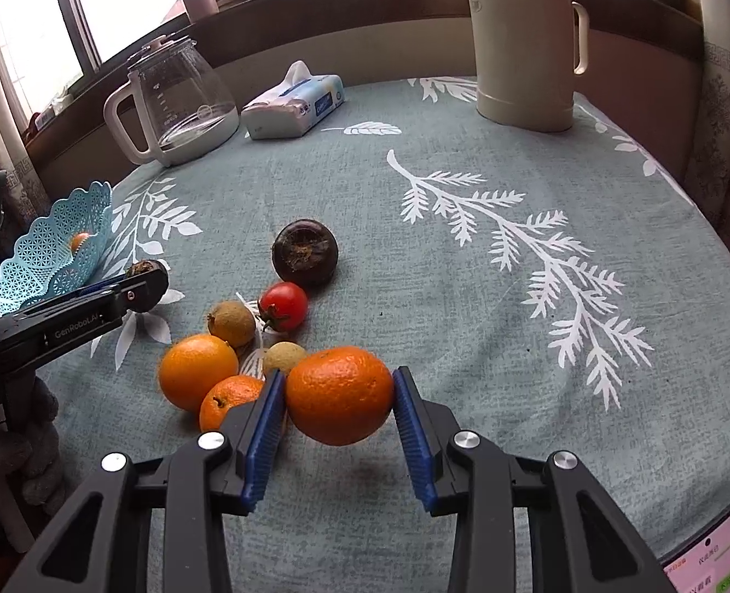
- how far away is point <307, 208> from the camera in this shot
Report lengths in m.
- 0.266 m
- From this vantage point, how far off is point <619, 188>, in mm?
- 217 mm
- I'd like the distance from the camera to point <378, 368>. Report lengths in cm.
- 11.2 cm
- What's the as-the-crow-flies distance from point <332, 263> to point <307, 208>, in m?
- 0.086 m
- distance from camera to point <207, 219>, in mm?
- 289 mm
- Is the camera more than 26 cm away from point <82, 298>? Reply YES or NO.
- NO
